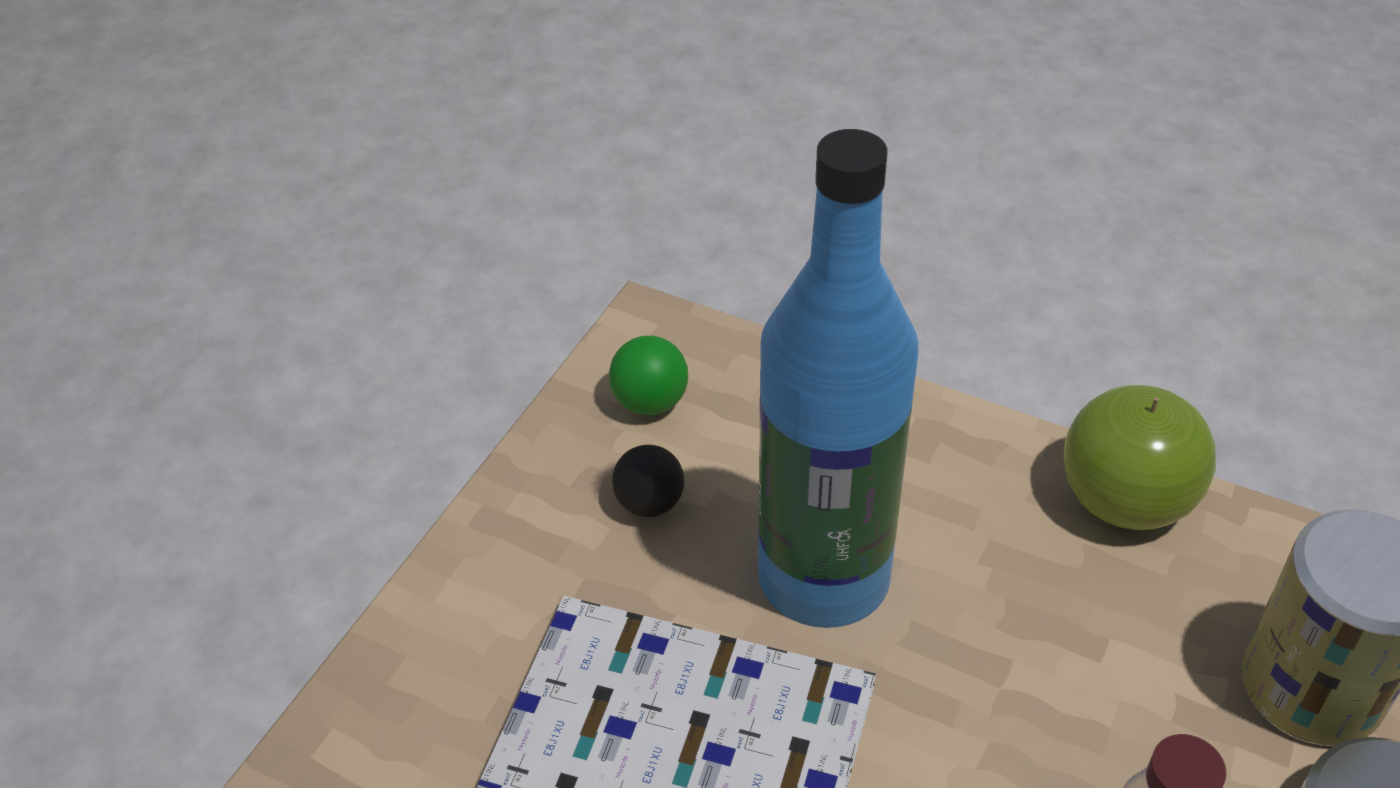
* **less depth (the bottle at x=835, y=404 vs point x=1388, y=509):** The bottle at x=835, y=404.
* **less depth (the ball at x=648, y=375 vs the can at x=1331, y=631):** The can.
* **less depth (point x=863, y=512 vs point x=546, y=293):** Point x=863, y=512.
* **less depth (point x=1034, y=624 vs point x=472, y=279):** Point x=1034, y=624.
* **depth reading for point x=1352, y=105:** 8.0 ft.
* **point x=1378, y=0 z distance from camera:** 8.7 ft.
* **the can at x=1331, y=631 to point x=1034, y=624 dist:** 0.5 ft.
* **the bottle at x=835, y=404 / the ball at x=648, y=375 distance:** 0.8 ft.
